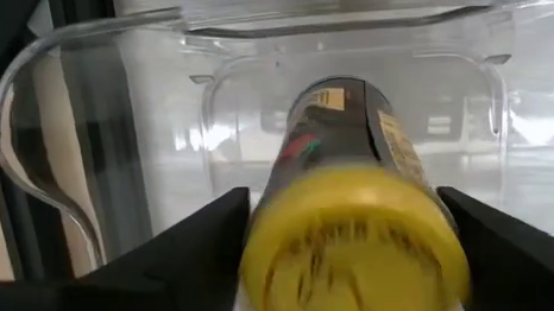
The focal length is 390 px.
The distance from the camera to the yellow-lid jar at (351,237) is 7.3 cm.
